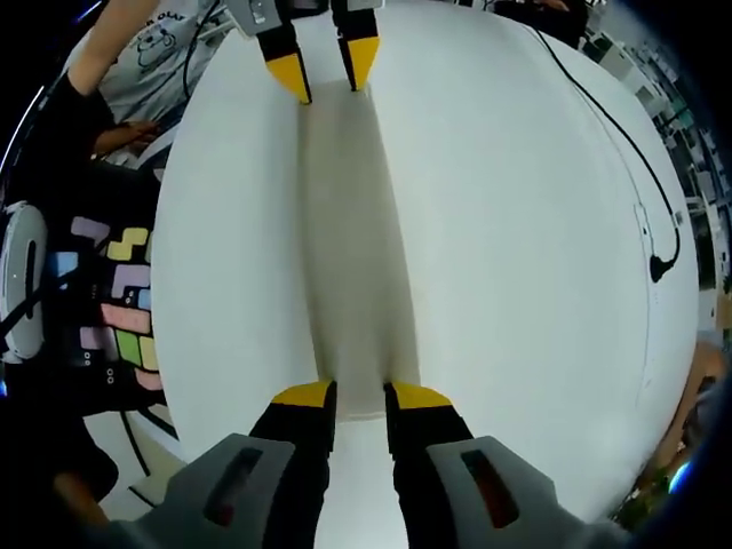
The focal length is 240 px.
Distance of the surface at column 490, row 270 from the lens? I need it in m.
Close to 0.153 m.
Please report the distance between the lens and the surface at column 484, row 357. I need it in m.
About 0.147 m.
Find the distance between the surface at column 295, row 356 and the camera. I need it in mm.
Looks like 155 mm.
